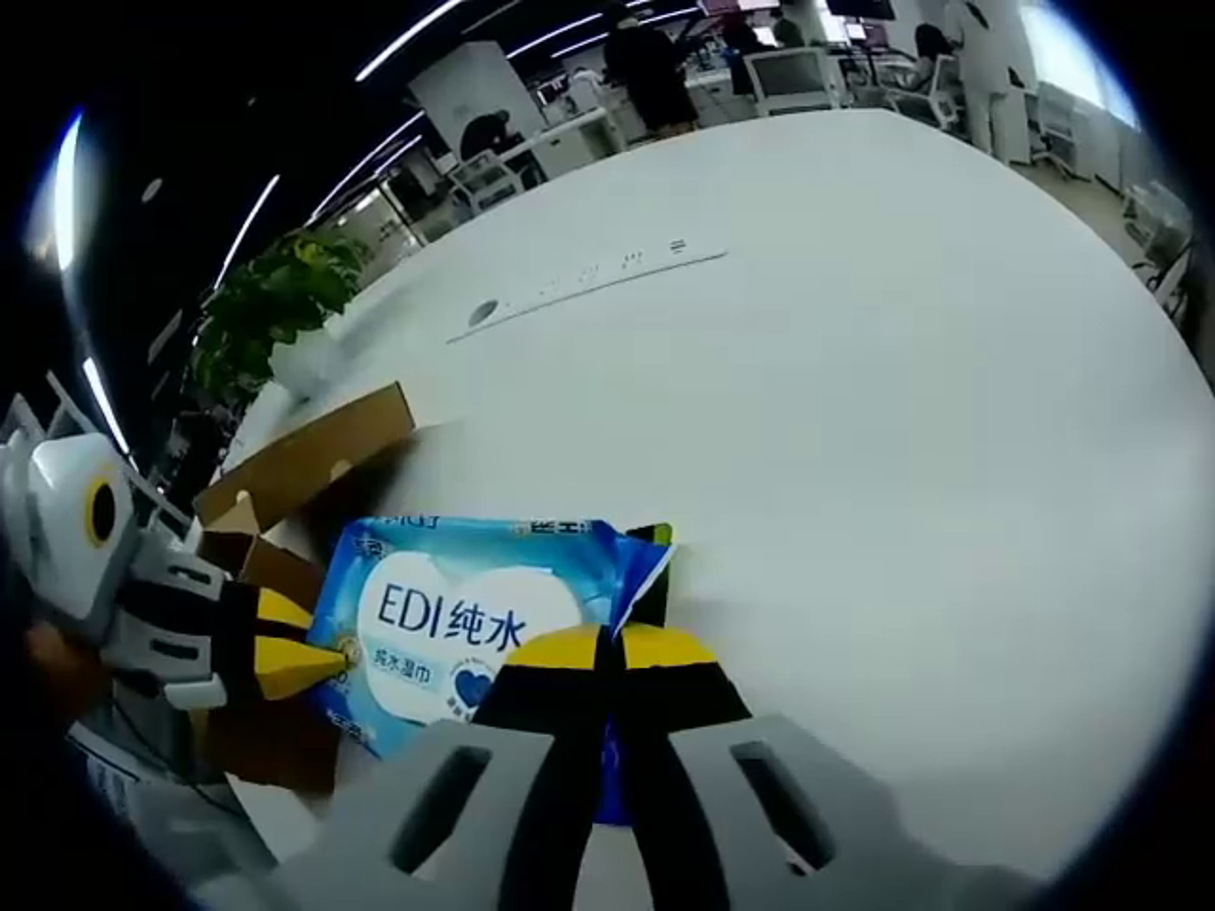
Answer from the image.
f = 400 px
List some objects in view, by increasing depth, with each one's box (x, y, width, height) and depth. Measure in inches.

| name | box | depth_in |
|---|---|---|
| white desk | [499, 108, 124, 72] | 87.6 |
| white office chair | [448, 150, 76, 64] | 99.9 |

